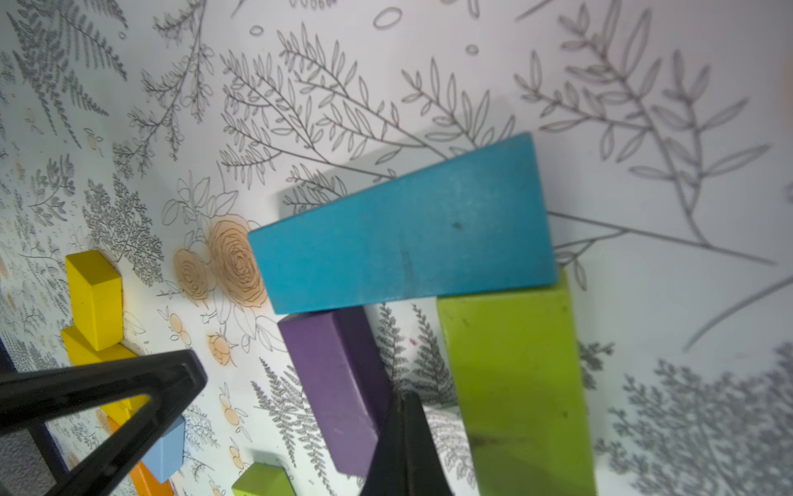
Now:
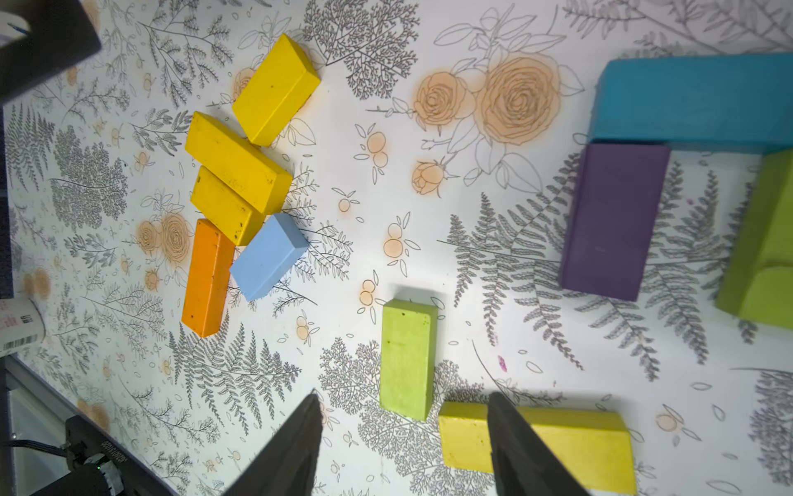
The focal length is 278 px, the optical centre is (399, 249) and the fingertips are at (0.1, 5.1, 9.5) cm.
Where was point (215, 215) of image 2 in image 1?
[110, 413]
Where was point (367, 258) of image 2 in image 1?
[222, 427]
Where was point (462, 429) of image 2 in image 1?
out of view
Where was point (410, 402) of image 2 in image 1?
out of view
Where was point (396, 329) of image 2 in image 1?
out of view
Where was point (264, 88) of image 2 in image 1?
[80, 305]
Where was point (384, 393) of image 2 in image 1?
out of view
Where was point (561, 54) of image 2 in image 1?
[243, 209]
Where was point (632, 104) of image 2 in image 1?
[284, 276]
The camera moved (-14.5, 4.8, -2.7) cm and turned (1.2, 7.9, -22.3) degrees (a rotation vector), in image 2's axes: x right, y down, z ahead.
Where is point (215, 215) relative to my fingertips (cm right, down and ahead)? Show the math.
In image 1: (110, 413)
Lens distortion: small
Without the rotation = (110, 413) rotated by (-1.2, -7.9, 22.3) degrees = (-42, 298)
Shift in x = -42 - 215 = -257 px
Pixels from centre = -42 - 399 = -441 px
Depth = (focal length · move right - pixels from centre · move ahead) / shift = (278 · (-14.5) - (-441) · (-2.7)) / (-257) = (-4031 - 1190.7) / (-257) = -5221.7 / (-257) = 20.3 cm
Right of the camera ≈ -13.5 cm
Down from the camera ≈ -2.3 cm
From the fingertips = (right, down, depth) - fingertips = (-13.5, -2.3, 20.3) - (0.1, 5.1, 9.5) = (-13.6, -7.4, 10.8) cm
Is that point where the fingertips would close? no
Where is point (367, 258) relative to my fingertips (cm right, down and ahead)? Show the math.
In image 1: (222, 427)
Lens distortion: small
Without the rotation = (222, 427) rotated by (-1.2, -7.9, 22.3) degrees = (94, 358)
Shift in x = 94 - 367 = -273 px
Pixels from centre = 94 - 399 = -305 px
Depth = (focal length · move right - pixels from centre · move ahead) / shift = (278 · (-14.5) - (-305) · (-2.7)) / (-273) = (-4031 - 823.5) / (-273) = -4854.5 / (-273) = 17.8 cm
Right of the camera = (x - centre x) · depth / focal length = (367 - 399) · 17.8 / 278 = -2.0 cm
Down from the camera = (y - centre y) · depth / focal length = (258 - 249) · 17.8 / 278 = 0.6 cm
From the fingertips = (right, down, depth) - fingertips = (-2.0, 0.6, 17.8) - (0.1, 5.1, 9.5) = (-2.1, -4.5, 8.3) cm
Is that point where the fingertips would close? no
